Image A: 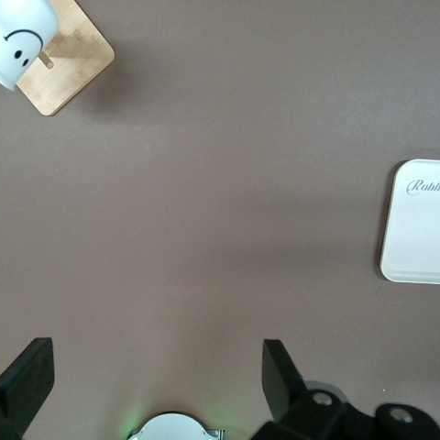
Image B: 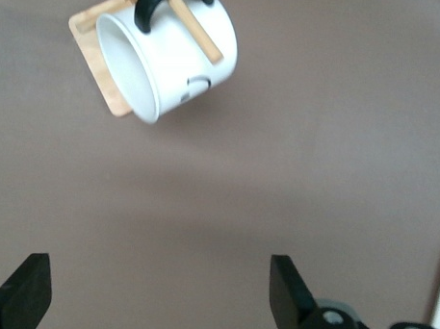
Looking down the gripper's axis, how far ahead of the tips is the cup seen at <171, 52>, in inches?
5.1 inches
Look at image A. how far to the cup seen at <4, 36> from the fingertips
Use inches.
12.8 inches
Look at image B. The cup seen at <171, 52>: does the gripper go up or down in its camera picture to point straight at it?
up
